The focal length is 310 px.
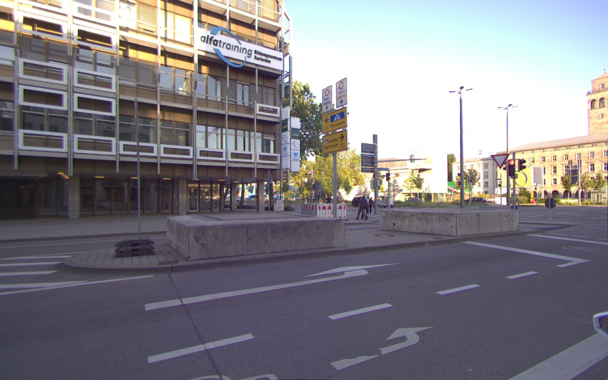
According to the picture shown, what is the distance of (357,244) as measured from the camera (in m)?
8.03

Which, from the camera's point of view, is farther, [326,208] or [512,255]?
[326,208]

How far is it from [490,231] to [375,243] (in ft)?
17.4

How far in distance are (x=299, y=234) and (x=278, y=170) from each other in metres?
20.5

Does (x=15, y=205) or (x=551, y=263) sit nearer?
(x=551, y=263)

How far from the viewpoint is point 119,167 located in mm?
21727

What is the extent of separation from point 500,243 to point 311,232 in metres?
5.93

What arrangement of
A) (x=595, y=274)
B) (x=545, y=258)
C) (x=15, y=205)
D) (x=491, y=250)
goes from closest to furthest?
(x=595, y=274) < (x=545, y=258) < (x=491, y=250) < (x=15, y=205)

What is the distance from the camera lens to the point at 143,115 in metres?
22.6

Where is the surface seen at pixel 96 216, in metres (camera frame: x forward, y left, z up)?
(22.19, 14.96, -1.68)

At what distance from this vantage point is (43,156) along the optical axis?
63.8 feet

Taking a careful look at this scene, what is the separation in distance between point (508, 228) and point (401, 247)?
21.1 ft

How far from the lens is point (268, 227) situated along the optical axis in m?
7.11

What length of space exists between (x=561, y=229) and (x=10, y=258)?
714 inches

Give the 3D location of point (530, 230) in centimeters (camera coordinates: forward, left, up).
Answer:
(1225, -879, -144)

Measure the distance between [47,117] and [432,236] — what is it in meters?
27.3

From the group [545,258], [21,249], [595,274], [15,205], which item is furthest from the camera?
[15,205]

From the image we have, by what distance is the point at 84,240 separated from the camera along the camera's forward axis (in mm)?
10908

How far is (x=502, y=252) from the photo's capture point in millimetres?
7919

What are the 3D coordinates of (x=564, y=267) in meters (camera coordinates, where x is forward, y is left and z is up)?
(6.46, -5.35, -1.49)

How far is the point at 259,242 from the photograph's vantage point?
7028mm

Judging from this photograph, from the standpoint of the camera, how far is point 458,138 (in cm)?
3942

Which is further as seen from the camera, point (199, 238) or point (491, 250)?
point (491, 250)
